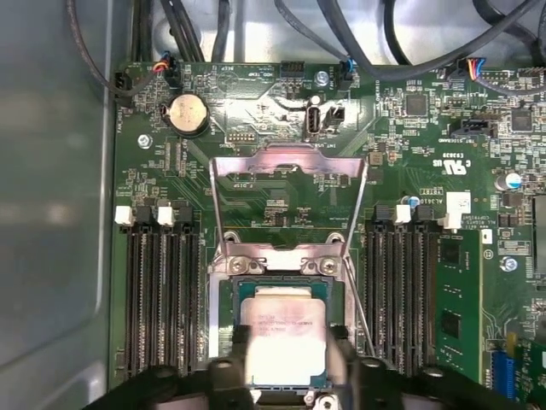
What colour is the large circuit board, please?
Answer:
The circuit board is green.
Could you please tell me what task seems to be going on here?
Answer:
Installing or removing a computer processor
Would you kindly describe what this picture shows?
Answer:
A gripper is positioned over an open processor socket on a circuit board, with memory slots on both sides, a round battery near the top left and cables along the top.
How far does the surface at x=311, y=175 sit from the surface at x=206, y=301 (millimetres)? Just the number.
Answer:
86
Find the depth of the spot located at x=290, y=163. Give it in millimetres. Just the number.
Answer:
179
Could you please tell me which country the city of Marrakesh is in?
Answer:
Morocco
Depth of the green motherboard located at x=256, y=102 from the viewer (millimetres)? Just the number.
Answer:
182
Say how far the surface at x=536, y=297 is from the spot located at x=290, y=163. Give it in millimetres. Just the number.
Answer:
149
